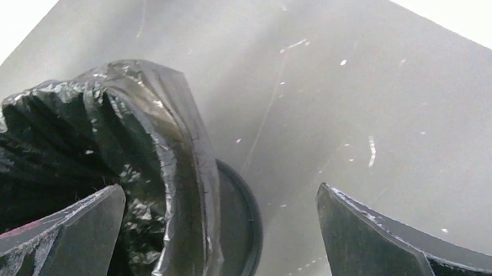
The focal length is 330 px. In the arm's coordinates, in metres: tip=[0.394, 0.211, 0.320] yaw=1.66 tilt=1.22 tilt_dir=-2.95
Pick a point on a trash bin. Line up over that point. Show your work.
Trash bin: at (66, 149)
Going straight down, the gripper lands at: (283, 237)
Error right in the image: about -0.192 m
Error up in the image: about 0.074 m
Image right, in the arm's axes = (cos(yaw), sin(yaw)) = (cos(1.66), sin(1.66)) = (-0.089, 0.996)
Image up, in the arm's axes = (-sin(yaw), cos(yaw)) = (-0.996, -0.089)
Move = error right * image right + error up * image up = -0.192 * (-0.089, 0.996) + 0.074 * (-0.996, -0.089) = (-0.057, -0.198) m
Goal = tip + move = (0.394, 0.211) + (-0.057, -0.198) = (0.337, 0.013) m
Length of the move = sqrt((-0.057)^2 + (-0.198)^2) = 0.206 m
Lined up to begin with (within 0.02 m)? 0.206 >= 0.02, so no
